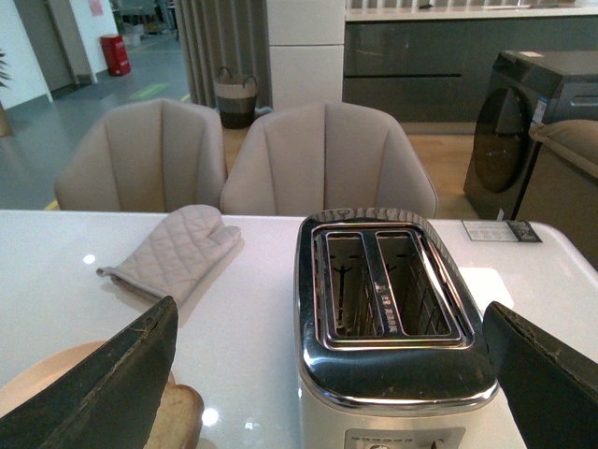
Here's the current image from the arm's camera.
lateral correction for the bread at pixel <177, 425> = Left
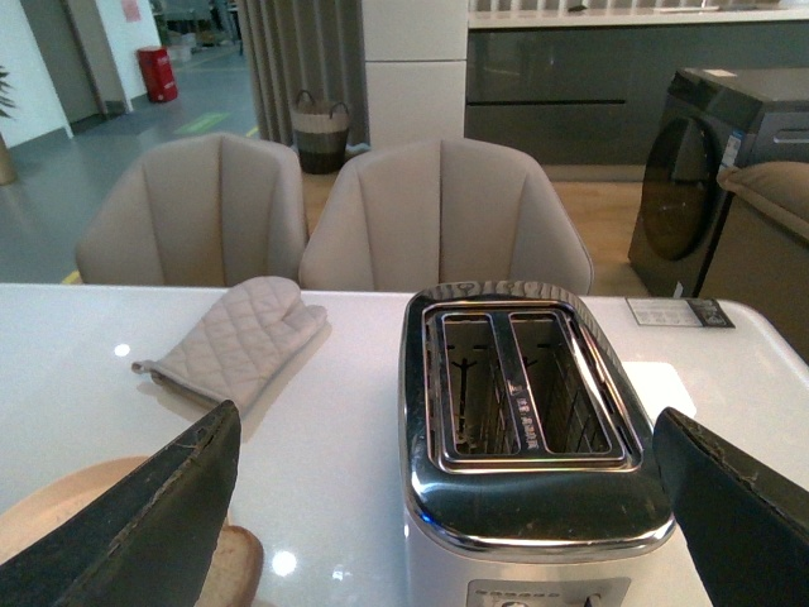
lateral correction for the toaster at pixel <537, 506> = Right
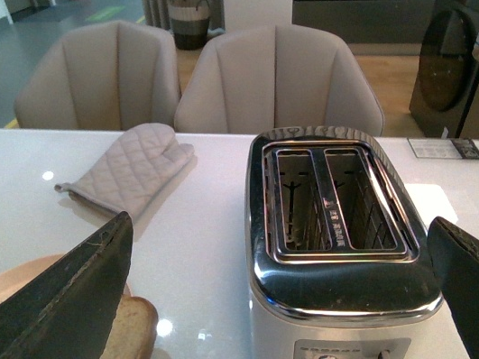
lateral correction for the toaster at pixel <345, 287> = Right
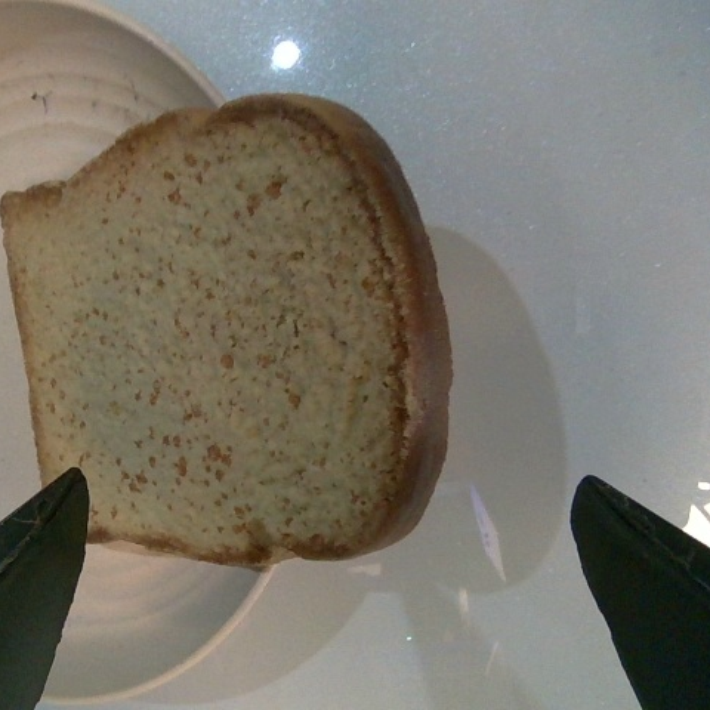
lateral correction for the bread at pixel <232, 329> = Left
